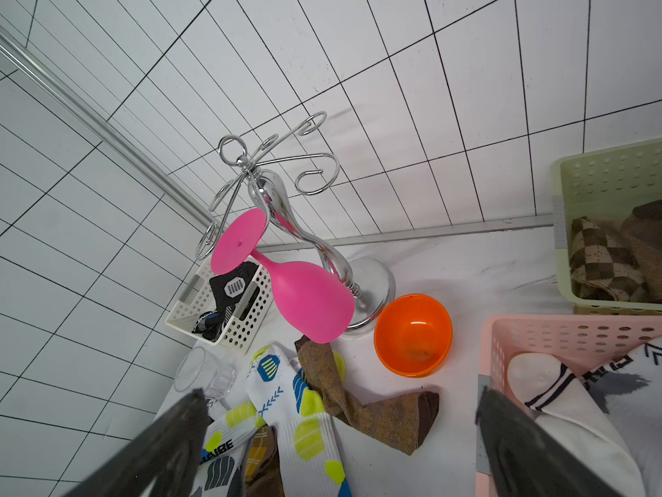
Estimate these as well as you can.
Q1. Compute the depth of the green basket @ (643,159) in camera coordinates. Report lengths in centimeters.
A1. roughly 33.2 centimeters

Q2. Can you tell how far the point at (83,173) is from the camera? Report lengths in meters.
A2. roughly 0.663 meters

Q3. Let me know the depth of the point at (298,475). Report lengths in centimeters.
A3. roughly 38.9 centimeters

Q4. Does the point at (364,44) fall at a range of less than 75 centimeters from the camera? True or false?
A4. true

